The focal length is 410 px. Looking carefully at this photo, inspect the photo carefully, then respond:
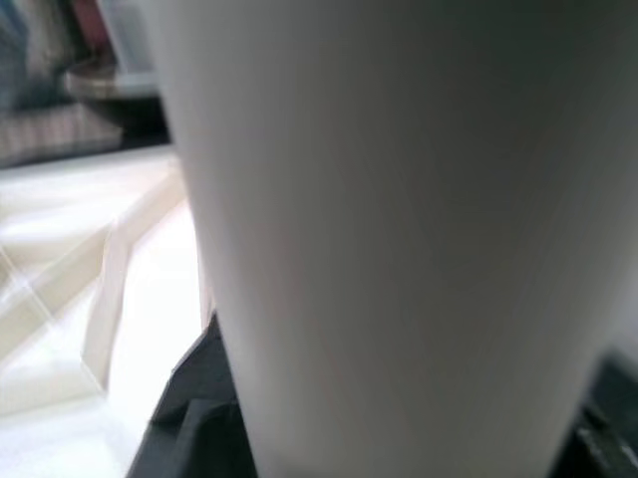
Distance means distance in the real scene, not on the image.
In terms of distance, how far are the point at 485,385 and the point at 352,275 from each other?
25 millimetres

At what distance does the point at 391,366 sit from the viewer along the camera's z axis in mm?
54

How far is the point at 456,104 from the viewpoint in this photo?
0.134 feet

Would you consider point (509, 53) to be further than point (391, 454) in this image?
No

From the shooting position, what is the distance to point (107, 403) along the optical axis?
0.211m

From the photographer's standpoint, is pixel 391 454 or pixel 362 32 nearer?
pixel 362 32

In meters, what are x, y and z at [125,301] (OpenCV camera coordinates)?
(-0.131, 0.045, 0.270)

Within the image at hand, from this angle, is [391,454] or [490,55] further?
[391,454]

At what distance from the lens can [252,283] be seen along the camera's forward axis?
0.056 meters

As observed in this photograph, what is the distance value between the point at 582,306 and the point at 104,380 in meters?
0.241

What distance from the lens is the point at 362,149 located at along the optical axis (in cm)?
4.4

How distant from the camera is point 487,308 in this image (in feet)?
0.158

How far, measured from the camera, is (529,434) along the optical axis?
59 millimetres

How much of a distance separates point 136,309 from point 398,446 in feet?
0.786

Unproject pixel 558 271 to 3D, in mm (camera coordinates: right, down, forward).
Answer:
(28, 4, 47)

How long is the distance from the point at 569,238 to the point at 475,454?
3.7cm

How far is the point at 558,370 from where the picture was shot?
0.055 metres

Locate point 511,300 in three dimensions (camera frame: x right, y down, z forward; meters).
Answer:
(0.023, 0.008, 0.048)

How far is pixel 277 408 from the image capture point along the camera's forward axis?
0.064 metres

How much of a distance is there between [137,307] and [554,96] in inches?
10.65
